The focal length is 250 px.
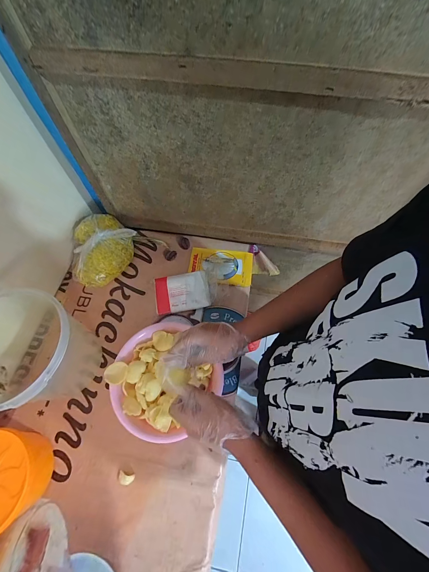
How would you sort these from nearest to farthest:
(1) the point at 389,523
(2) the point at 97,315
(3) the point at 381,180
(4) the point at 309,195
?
1. (1) the point at 389,523
2. (3) the point at 381,180
3. (4) the point at 309,195
4. (2) the point at 97,315

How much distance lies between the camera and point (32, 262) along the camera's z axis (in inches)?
29.61

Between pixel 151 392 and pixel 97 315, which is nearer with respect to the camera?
pixel 151 392

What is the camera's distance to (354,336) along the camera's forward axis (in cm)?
24.7

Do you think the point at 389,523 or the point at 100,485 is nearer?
the point at 389,523

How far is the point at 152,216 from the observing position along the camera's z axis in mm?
842

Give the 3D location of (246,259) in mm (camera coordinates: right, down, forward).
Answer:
(108, -89, 837)

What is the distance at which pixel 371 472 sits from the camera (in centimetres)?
19.7

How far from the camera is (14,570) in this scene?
0.54 m

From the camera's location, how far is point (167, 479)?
59.8 centimetres

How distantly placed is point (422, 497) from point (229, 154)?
0.63 metres

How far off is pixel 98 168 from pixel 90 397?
64.0 cm

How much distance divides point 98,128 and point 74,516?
91.2cm

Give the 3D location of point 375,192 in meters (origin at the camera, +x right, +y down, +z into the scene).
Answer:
(0.388, -0.224, 0.596)

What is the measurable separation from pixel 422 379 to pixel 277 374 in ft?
0.79

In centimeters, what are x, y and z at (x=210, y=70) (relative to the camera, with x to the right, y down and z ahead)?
(-0.6, -36.8, 42.3)

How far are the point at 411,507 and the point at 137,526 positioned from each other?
2.073 ft

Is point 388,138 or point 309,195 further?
point 309,195

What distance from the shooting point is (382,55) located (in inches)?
15.01

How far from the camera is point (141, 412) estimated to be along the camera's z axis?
601 millimetres

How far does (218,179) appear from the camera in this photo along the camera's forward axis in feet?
2.17

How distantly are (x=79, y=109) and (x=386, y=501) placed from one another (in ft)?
2.63

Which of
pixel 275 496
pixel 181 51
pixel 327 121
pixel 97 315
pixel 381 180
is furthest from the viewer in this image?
pixel 97 315
